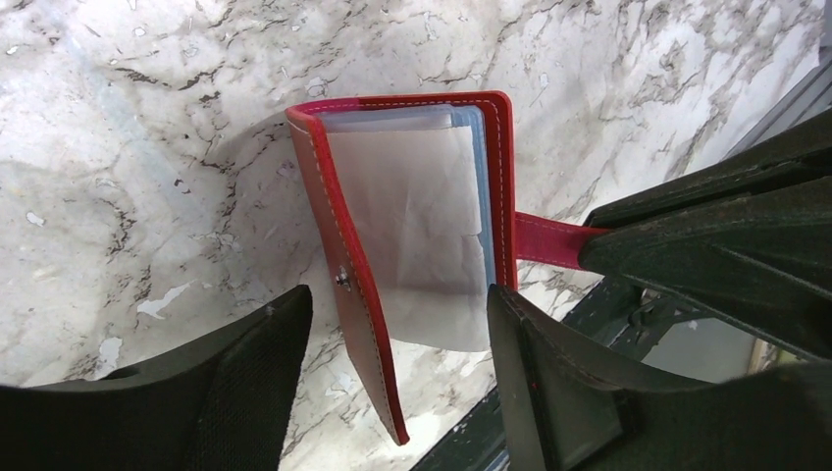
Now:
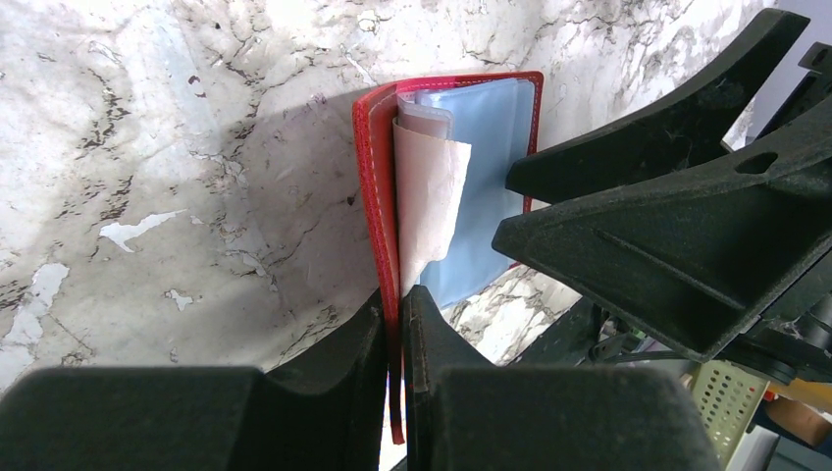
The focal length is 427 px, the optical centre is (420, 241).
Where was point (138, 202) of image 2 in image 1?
[159, 282]
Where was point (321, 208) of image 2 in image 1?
[310, 251]
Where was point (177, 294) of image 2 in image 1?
hidden
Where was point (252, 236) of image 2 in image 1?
[255, 287]
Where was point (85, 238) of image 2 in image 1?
[128, 316]
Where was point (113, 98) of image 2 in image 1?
[122, 214]
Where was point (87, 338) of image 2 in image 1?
hidden
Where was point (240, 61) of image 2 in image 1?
[211, 156]
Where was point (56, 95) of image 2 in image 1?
[82, 223]
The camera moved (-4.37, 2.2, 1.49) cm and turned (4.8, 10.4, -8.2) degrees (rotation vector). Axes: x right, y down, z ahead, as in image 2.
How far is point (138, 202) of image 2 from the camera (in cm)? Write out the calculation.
Same point in image 1: (159, 282)
Lens distortion: small
Corrected for the turn = (159, 282) rotated by (-4.8, -10.4, 8.2) degrees = (28, 277)
Parallax in x = 28 - 138 = -110 px
Pixels from centre = 28 - 420 = -392 px
Depth = (focal length * move right - pixels from centre * move ahead) / parallax = (427 * (-4.37) - (-392) * 1.49) / (-110) = (-1865.99 - (-584.08)) / (-110) = -1281.91 / (-110) = 11.7 cm
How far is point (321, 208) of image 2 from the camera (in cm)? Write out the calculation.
Same point in image 1: (310, 251)
Lens distortion: small
Corrected for the turn = (310, 251) rotated by (-4.8, -10.4, 8.2) degrees = (219, 266)
Parallax in x = 219 - 321 = -102 px
Pixels from centre = 219 - 420 = -201 px
Depth = (focal length * move right - pixels from centre * move ahead) / parallax = (427 * (-4.37) - (-201) * 1.49) / (-102) = (-1865.99 - (-299.49)) / (-102) = -1566.5 / (-102) = 15.4 cm
